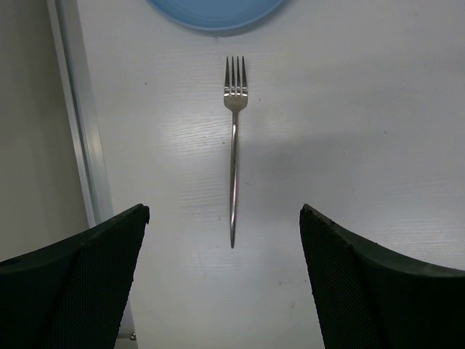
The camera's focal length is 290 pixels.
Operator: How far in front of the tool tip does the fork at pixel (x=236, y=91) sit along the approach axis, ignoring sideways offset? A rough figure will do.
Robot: ~199 mm
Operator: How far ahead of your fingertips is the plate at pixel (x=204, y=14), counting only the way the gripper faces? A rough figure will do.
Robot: ~249 mm
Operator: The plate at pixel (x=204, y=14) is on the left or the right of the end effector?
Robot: left
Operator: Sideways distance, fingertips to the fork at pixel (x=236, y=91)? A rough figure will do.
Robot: right: 9 mm
